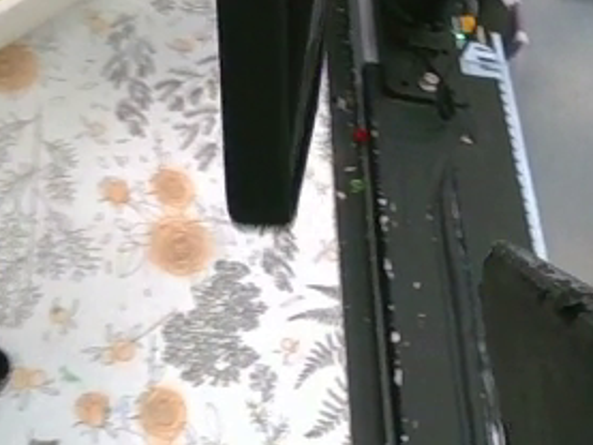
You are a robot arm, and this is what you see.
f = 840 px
<question>Is pixel x=307, y=200 out past 30 inches from the camera?</question>
<answer>No</answer>
<question>What's the depth of pixel x=397, y=411 in this frame? I need it in inches. Leave out the unit.</question>
<answer>21.1</answer>
<question>Depth reading at pixel x=337, y=174? I need it in inches. Leave out the unit.</question>
<answer>23.8</answer>
<question>Is pixel x=52, y=238 nearer to the camera than pixel x=478, y=266, or the other way round?</question>
<answer>pixel x=52, y=238</answer>
<question>what depth is pixel x=69, y=86 at
I need it in inches. Leave out the unit.</question>
<answer>21.9</answer>
<question>From this vantage point, how far off is pixel x=320, y=283? I need it in inches. Leave out the unit.</question>
<answer>21.8</answer>
<question>need distance pixel x=320, y=283 to pixel x=397, y=411
I need it in inches. Leave out the unit.</question>
<answer>3.7</answer>
<question>Now find how far pixel x=337, y=174 is from pixel x=307, y=200. I need it in inches. Leave out the unit.</question>
<answer>1.5</answer>
